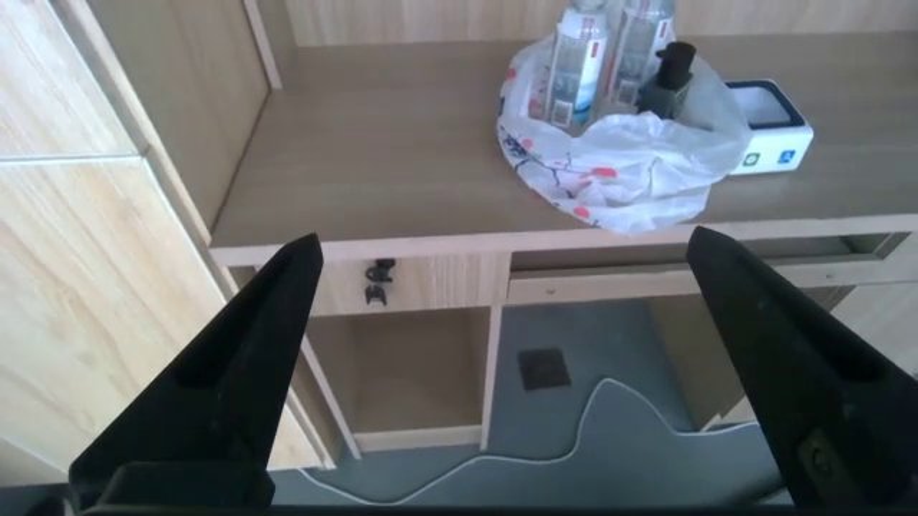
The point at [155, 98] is 5.3 in above the tabletop.
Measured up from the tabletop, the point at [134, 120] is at 5.2 in.
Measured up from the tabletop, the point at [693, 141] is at 2.7 in.
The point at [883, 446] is 11.5 in above the tabletop.
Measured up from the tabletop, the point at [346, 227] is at 0.0 in.
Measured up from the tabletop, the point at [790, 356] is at 11.1 in.
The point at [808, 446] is 10.9 in above the tabletop.
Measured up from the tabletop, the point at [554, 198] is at 0.9 in.
